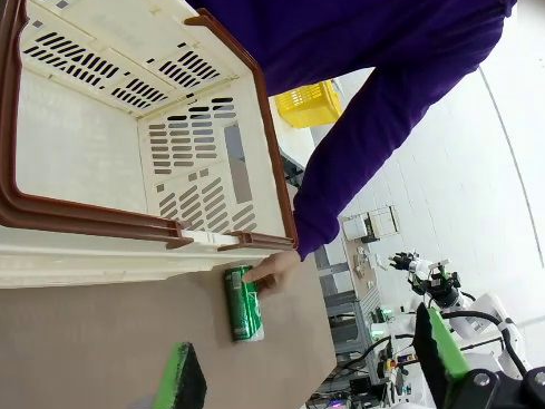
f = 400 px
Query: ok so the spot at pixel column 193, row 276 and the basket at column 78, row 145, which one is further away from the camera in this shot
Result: spot at pixel column 193, row 276
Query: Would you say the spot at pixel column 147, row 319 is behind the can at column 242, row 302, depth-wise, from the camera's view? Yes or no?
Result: no
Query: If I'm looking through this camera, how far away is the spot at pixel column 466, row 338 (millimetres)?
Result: 1165
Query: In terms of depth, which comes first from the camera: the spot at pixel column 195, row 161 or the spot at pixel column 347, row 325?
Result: spot at pixel column 195, row 161
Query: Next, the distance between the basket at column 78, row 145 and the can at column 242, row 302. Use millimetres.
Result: 382
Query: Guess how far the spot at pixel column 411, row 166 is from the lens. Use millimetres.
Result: 4194
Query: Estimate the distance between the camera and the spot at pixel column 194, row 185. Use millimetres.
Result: 536
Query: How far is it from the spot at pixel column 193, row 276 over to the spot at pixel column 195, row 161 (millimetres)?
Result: 191
